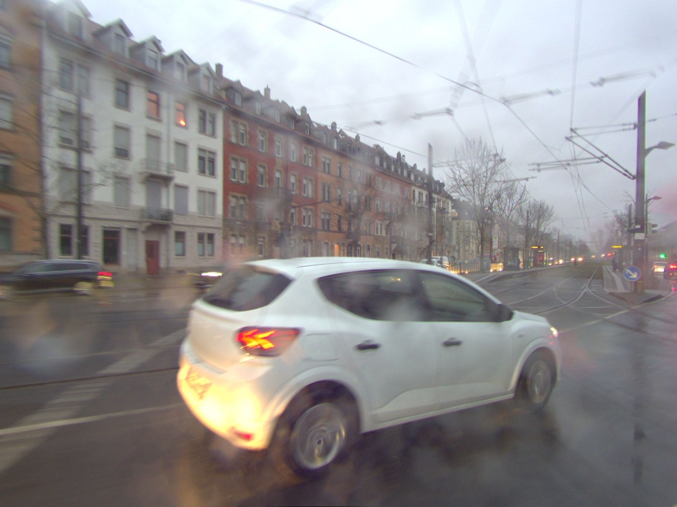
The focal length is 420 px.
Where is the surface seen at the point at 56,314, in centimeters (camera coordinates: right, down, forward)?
(-691, 144, 990)

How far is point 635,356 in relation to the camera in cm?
1751

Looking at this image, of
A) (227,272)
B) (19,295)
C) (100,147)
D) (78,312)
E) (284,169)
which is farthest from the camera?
(284,169)

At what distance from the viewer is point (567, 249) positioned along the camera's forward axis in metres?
19.1

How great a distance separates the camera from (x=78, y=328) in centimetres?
810

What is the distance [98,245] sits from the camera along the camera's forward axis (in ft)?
93.2

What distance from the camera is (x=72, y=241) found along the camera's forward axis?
27.0 m

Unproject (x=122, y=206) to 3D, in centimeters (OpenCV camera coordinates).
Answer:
(-1591, -332, 2999)

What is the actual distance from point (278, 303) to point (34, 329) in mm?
7711

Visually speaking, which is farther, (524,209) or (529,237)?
(529,237)

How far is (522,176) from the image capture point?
78.1 ft

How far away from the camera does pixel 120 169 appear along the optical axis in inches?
1173

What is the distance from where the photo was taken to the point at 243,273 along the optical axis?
2.76m

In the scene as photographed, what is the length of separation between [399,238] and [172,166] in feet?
74.9

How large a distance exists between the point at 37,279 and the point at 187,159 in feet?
69.9

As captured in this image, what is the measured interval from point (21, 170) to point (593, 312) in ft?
103

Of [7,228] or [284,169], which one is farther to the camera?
[284,169]

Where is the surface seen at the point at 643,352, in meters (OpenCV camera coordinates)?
(12.36, 3.87, 17.47)

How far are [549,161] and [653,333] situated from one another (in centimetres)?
809

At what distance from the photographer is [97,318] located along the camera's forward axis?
375 inches

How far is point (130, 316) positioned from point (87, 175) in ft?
74.7

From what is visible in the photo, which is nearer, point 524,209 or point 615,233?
point 615,233

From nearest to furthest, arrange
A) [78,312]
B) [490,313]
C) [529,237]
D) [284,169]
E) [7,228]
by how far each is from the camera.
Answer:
[490,313] → [78,312] → [7,228] → [284,169] → [529,237]
